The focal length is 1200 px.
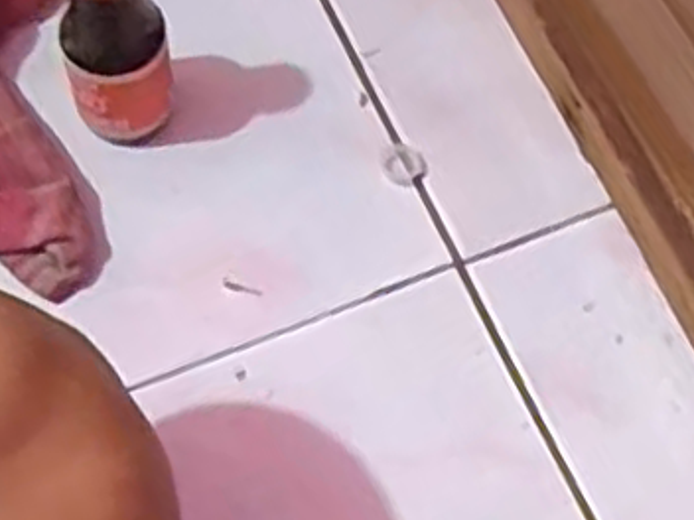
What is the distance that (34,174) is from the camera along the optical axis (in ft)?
2.064

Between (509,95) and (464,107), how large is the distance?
0.081 feet

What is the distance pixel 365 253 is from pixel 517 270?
0.264 feet

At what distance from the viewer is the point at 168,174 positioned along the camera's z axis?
67.0cm

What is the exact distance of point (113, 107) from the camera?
0.614 m

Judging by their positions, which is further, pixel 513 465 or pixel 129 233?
pixel 129 233

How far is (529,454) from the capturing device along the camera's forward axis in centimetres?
56.9

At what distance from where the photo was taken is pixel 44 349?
39.1cm

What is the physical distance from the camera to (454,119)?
650 mm

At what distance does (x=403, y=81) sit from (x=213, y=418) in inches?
8.55

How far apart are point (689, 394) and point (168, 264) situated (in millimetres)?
271

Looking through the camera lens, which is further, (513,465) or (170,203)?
(170,203)

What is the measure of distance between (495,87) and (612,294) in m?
0.125

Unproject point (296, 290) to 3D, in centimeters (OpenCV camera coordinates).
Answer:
(-2.6, 1.6, 61.9)

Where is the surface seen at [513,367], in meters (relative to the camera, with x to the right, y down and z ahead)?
(0.084, 0.054, 0.615)

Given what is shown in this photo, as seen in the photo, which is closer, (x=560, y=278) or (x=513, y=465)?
(x=513, y=465)

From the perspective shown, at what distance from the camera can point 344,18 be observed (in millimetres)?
698

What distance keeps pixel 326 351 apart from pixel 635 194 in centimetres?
17.7

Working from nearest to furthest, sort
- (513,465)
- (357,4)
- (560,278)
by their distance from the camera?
(513,465) < (560,278) < (357,4)

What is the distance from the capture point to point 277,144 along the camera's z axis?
65.4 cm

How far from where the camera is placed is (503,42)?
65.2 cm

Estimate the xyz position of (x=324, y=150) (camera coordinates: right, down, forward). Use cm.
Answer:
(-1.2, -6.0, 65.5)

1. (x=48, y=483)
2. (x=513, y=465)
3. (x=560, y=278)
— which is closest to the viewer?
(x=48, y=483)
